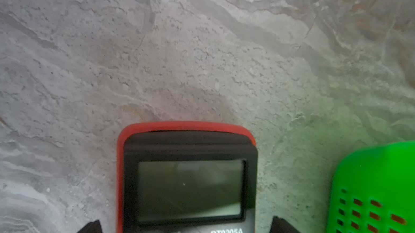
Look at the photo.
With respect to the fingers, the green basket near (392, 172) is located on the right.
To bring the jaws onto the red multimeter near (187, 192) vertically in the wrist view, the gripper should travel 1.0 centimeters up.
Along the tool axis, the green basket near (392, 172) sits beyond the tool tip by 2.0 centimeters.
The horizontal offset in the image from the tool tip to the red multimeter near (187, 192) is 0.1 centimeters right.
